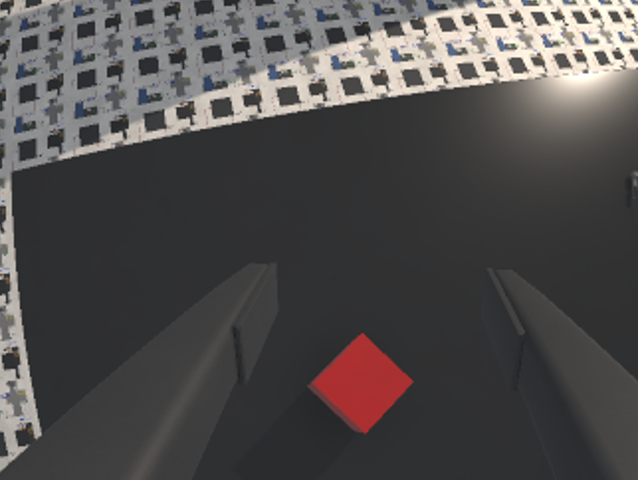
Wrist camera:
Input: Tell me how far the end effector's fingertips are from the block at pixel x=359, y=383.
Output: 25.6 centimeters
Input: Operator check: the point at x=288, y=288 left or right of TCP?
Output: left
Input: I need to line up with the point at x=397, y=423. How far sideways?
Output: right by 1.2 centimeters
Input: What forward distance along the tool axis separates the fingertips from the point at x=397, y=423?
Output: 23.2 centimeters
